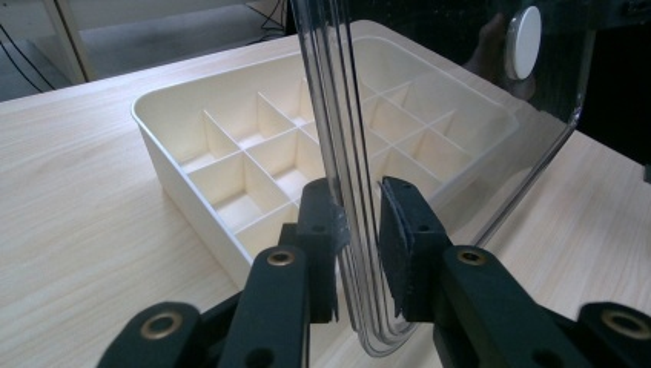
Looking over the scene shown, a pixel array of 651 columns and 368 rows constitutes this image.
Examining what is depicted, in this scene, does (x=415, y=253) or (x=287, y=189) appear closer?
(x=415, y=253)

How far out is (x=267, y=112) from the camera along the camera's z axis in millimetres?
319

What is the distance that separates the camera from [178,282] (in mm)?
234

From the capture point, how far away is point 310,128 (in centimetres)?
30.7

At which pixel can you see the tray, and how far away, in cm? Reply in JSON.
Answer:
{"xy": [185, 190], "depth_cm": 21.5}

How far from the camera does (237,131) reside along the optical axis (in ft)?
1.078

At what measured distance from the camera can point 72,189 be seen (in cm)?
27.0

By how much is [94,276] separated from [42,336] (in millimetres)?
41

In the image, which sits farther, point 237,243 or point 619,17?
point 619,17

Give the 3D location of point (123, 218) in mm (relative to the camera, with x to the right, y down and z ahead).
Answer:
(-159, 27, 260)

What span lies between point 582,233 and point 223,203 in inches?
14.02

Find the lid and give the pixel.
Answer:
(430, 92)

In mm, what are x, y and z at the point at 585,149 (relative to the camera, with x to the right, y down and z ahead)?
(354, -48, 451)

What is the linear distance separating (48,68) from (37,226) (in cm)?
152.6

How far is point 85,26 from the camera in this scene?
1.217 m

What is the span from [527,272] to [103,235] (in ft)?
1.153

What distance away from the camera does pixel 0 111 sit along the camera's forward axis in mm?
316

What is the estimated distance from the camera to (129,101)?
0.355 metres

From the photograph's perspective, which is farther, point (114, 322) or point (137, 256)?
point (137, 256)
